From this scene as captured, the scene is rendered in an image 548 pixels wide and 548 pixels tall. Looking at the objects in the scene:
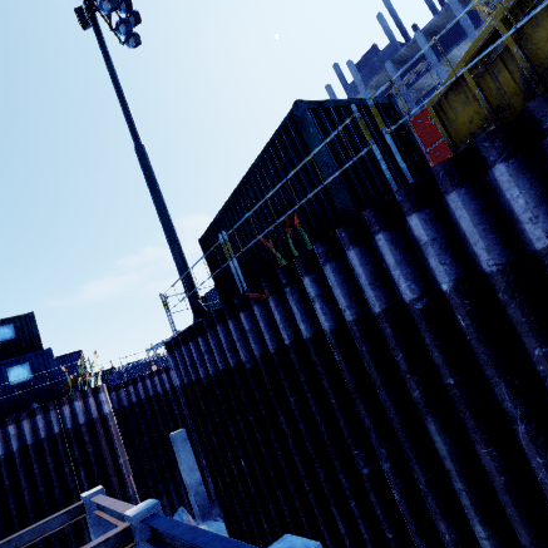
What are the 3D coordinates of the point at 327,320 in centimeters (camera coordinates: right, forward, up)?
(78, 617, -69)

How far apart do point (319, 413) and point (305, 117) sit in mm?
4999

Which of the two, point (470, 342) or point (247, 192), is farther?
point (247, 192)

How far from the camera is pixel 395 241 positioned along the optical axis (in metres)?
5.14

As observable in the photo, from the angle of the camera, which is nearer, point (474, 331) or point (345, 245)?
point (474, 331)

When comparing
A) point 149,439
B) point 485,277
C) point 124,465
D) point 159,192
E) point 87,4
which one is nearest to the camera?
point 485,277

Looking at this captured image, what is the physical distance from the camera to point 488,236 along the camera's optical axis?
4333mm

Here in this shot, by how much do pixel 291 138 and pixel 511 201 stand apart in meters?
4.31

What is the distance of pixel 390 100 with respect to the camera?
827 cm

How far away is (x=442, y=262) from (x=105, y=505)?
32.9 feet

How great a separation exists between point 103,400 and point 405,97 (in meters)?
44.5

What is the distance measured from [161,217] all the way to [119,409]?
1395cm

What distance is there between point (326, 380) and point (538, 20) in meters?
5.35

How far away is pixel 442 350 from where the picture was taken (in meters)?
4.93

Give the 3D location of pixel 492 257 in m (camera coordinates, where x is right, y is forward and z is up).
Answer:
(2.18, 4.31, 0.17)

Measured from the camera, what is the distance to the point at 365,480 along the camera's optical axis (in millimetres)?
6206

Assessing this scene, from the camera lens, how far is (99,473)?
51.7ft

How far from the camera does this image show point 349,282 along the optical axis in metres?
5.85

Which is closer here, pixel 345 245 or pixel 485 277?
pixel 485 277

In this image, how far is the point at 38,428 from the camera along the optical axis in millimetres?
15042

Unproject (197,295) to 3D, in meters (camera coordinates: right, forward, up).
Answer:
(-2.14, 10.85, -0.57)

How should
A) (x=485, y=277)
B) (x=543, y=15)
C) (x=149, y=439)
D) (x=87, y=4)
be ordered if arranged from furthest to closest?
1. (x=149, y=439)
2. (x=87, y=4)
3. (x=543, y=15)
4. (x=485, y=277)

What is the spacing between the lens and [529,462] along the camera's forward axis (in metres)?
4.45
